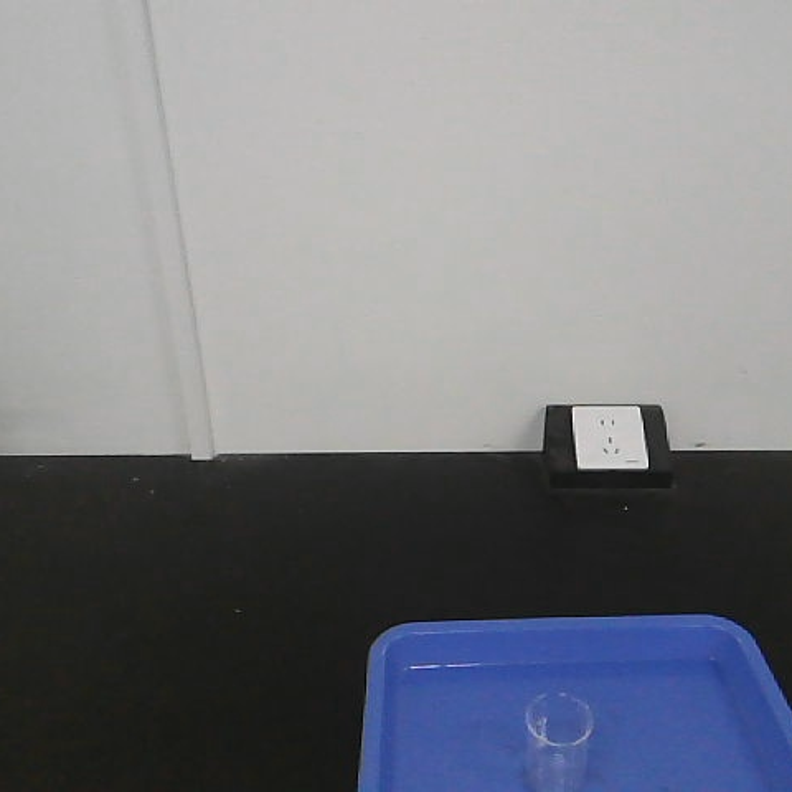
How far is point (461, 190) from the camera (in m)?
0.914
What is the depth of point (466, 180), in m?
0.908
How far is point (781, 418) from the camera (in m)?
1.052
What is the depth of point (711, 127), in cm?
89.2
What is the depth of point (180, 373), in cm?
100.0
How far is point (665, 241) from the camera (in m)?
0.939
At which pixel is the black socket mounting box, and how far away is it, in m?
(588, 447), 0.971 m
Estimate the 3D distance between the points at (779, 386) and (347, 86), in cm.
63.2
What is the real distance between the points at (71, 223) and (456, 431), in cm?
51.4
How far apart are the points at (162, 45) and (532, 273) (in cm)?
46.4
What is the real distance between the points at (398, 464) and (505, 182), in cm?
38.0
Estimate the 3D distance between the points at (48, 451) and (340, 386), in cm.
39.0
